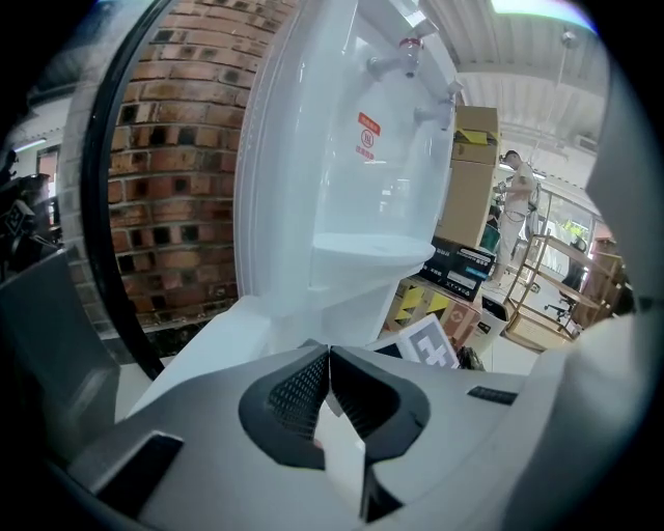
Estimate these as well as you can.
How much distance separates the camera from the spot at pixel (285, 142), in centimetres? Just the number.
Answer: 7.6
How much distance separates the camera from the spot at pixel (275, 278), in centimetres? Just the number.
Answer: 10.4
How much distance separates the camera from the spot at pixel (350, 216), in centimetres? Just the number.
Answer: 16.5
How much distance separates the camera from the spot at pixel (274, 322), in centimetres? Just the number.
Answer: 11.7
